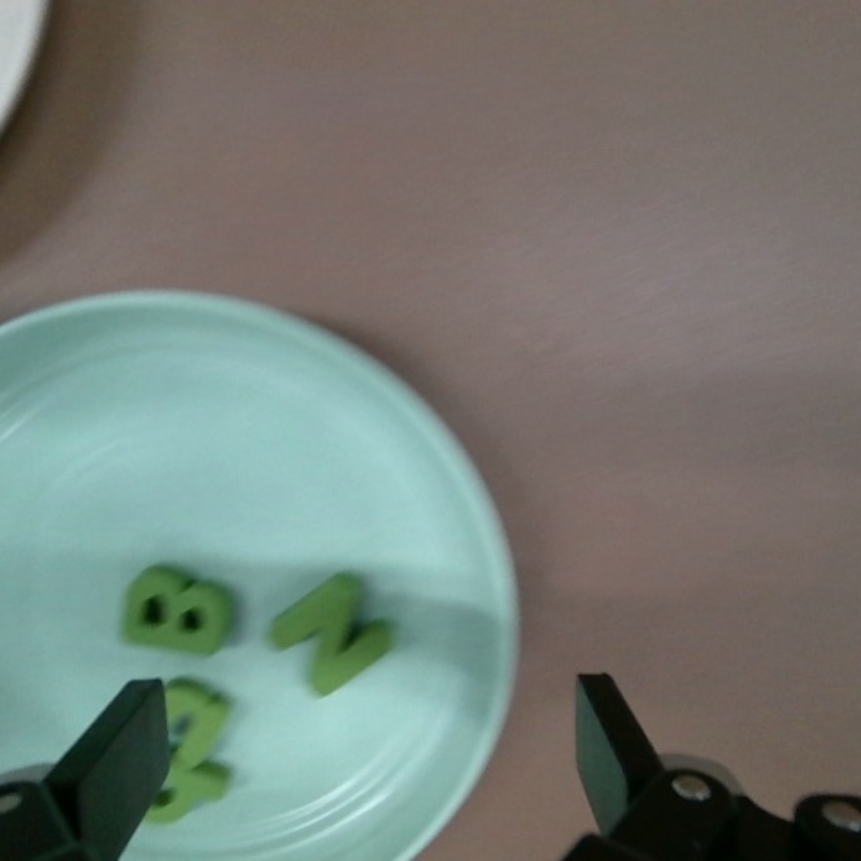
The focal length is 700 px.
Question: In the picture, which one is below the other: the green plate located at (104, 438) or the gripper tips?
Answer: the gripper tips

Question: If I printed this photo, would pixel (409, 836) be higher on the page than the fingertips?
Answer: no

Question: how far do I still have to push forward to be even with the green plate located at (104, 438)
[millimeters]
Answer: 52 mm

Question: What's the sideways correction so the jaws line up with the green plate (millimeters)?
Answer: 83 mm to the left

